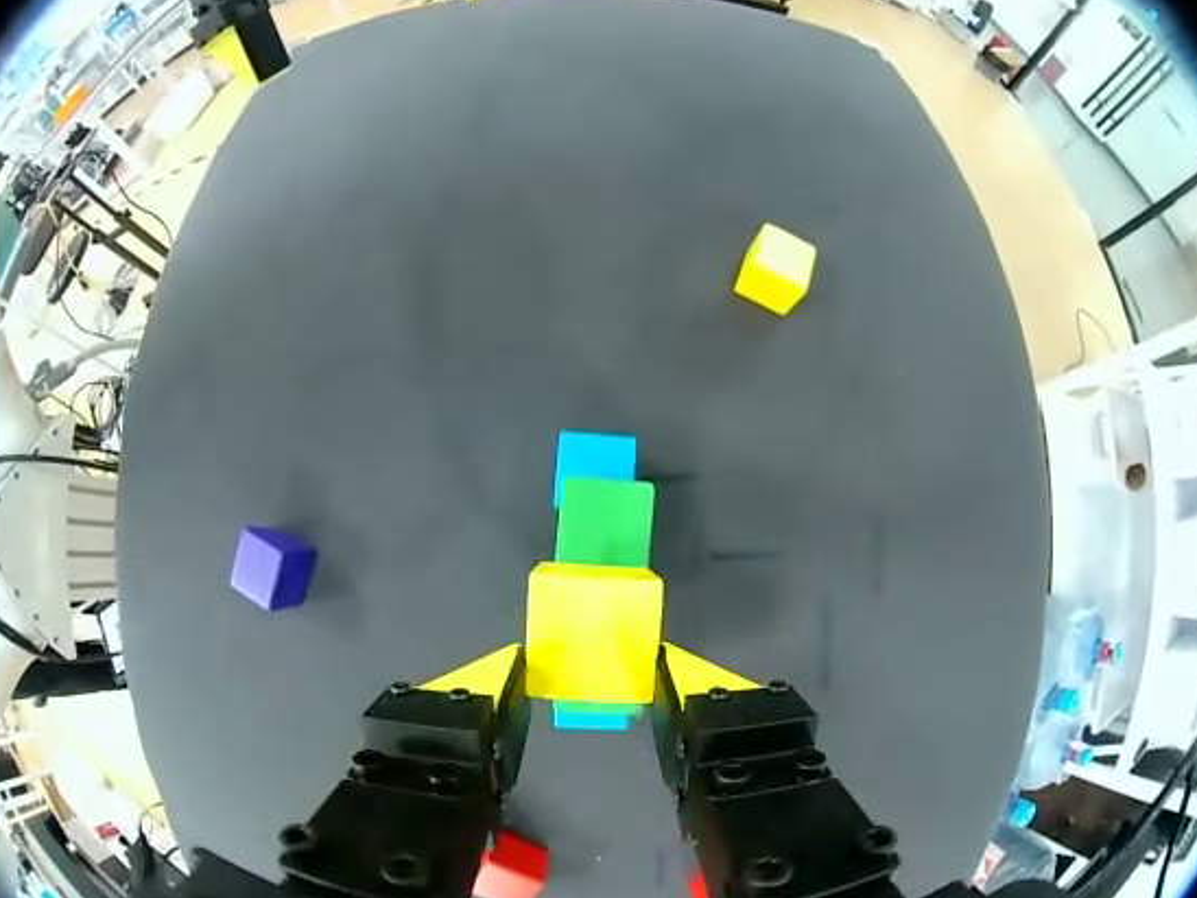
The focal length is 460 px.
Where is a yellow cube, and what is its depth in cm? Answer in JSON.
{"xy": [774, 278], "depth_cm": 19.5}
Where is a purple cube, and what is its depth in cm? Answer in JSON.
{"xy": [274, 564], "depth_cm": 16.4}
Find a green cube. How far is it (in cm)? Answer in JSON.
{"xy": [603, 514], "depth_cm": 14.4}
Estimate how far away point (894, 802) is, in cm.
19.2
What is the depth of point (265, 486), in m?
0.196
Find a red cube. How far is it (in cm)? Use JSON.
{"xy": [507, 859], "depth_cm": 16.0}
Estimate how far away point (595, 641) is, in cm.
9.9
